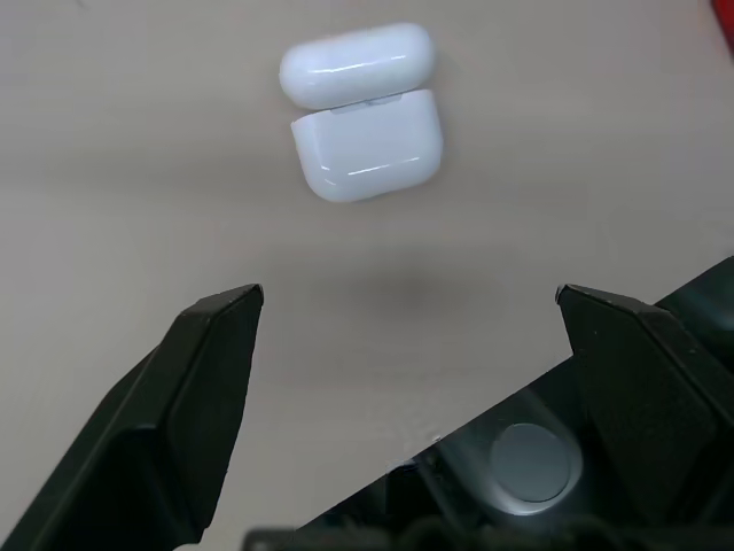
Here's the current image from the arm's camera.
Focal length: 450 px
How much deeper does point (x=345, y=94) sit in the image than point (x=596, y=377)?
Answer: About 5.6 cm
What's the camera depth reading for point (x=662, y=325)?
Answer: About 7.3 cm
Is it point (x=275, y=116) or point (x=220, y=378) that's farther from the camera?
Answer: Point (x=275, y=116)
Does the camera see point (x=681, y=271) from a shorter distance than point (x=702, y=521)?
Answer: Nope
